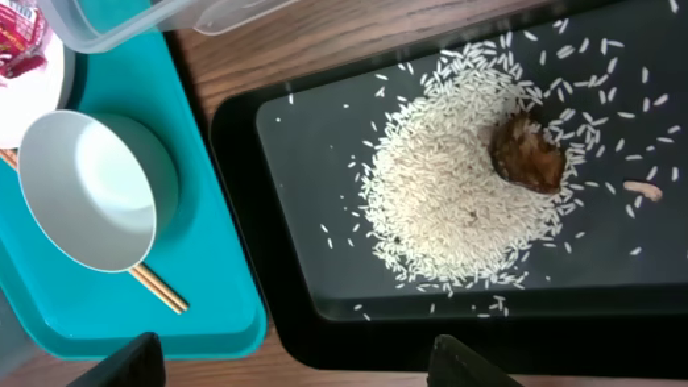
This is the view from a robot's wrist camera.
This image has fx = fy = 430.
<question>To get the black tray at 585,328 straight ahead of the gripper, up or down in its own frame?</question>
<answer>down</answer>
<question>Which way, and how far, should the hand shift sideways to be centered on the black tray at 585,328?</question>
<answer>right: 16.8 cm</answer>
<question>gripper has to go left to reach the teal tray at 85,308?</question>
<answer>yep</answer>
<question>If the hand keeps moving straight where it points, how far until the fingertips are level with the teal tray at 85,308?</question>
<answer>~26.7 cm</answer>
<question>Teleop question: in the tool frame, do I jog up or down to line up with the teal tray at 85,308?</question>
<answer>down</answer>
